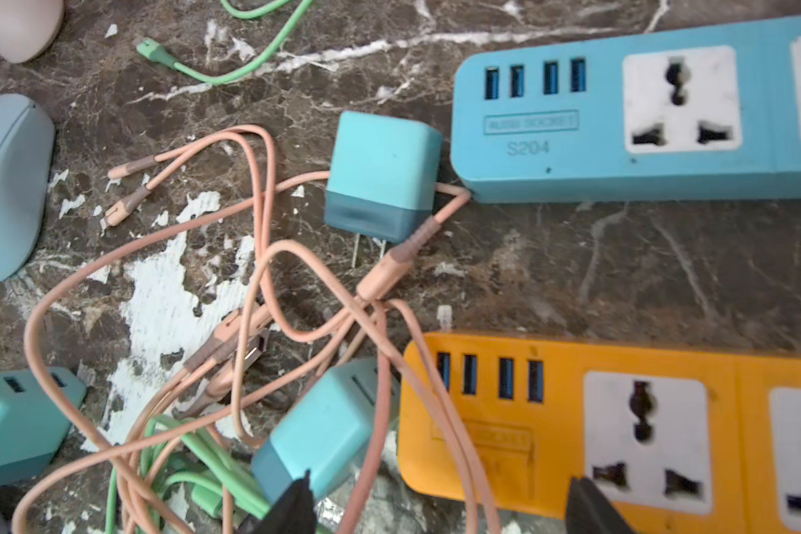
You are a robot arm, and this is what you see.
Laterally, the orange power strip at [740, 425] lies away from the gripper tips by 8.6 centimeters right.
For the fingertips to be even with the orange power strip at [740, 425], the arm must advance 1.9 centimeters.
